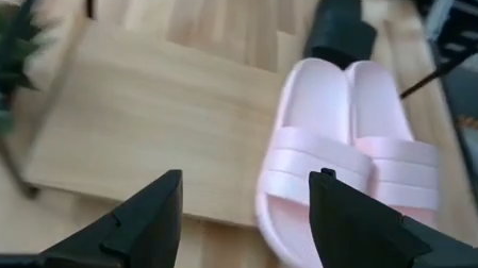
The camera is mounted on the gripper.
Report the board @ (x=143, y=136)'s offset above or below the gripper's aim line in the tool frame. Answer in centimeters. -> It's 7.1 centimeters down.
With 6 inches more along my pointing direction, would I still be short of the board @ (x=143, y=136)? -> yes
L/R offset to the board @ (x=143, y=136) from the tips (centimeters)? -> 8.8 centimeters to the left, approximately.
